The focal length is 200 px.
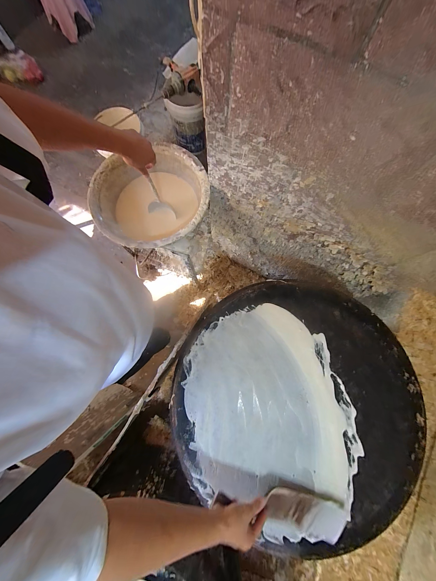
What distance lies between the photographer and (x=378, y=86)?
1.002ft

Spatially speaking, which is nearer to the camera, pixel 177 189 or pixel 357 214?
pixel 357 214

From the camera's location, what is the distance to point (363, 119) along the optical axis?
0.345m

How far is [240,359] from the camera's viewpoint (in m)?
0.511

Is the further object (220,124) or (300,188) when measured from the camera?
(300,188)

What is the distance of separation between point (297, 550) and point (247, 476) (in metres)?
0.169

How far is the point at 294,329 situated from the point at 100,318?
0.451 m

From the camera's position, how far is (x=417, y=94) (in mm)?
292

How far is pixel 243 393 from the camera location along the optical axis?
498mm

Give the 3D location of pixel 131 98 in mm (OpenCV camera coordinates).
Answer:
(-698, -1559, 1610)

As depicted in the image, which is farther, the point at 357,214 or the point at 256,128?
the point at 357,214

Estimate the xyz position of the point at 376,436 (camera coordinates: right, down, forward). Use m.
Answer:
(0.389, 0.357, 0.487)

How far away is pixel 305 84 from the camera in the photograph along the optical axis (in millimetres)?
339

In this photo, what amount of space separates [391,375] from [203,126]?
1.514 metres

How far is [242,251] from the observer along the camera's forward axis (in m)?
1.065

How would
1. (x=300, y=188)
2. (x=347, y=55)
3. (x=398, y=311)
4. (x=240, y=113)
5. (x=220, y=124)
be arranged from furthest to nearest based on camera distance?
1. (x=398, y=311)
2. (x=300, y=188)
3. (x=220, y=124)
4. (x=240, y=113)
5. (x=347, y=55)

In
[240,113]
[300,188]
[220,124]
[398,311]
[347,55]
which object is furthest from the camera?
[398,311]

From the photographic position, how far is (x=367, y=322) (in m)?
0.536

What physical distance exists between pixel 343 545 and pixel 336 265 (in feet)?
2.490

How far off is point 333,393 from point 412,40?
0.633 metres

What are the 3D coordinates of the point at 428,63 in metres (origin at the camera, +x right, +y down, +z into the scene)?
(0.282, -0.304, 0.266)

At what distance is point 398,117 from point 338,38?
0.493ft

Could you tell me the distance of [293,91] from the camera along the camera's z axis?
0.357 m
